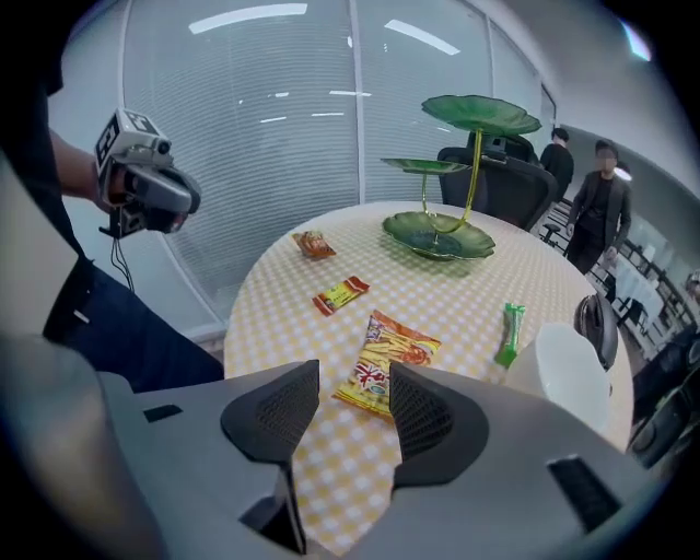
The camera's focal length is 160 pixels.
What distance is the spot at 375,323 from the camera at?
A: 172 mm
B: 105 mm
A
I'd like the distance from the camera to the spot at 456,251.
A: 204 mm
B: 318 mm
C: 495 mm
B
How far apart are the spot at 375,323 and the spot at 333,266 in real space, point to point?
A: 254 mm
B: 541 mm
C: 371 mm
D: 174 mm
D
I wonder if the spot at 333,266 is further away from the camera than the spot at 289,240.
A: No
B: Yes
A
Checking: how far is the spot at 233,347 from my camera right now?
A: 185 mm
B: 360 mm
C: 702 mm
D: 95 mm
A
Camera-to-spot at 448,221 range?
A: 396 mm
B: 222 mm
A
